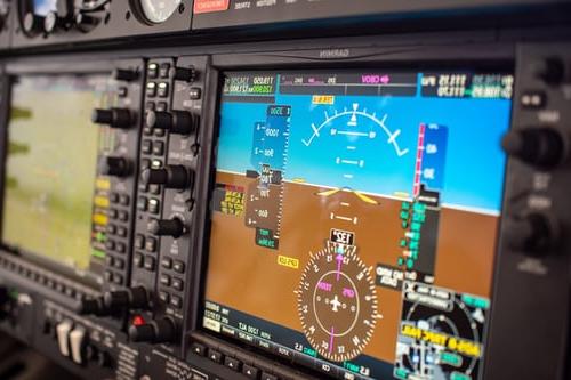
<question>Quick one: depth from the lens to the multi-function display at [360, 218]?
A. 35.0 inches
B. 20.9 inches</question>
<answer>B</answer>
